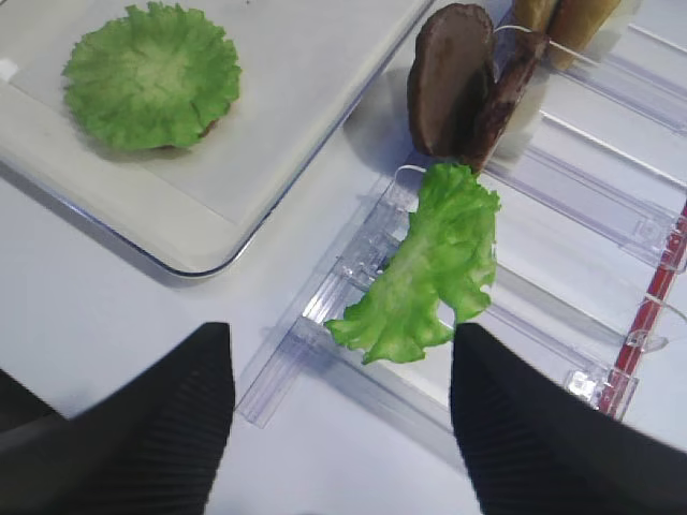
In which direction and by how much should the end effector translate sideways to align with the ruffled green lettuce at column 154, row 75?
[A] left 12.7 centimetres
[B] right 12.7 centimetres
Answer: [A]
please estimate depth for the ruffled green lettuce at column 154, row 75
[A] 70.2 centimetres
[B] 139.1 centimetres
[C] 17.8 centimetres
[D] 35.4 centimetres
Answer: [D]
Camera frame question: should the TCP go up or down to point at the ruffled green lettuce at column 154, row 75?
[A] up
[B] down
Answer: [A]
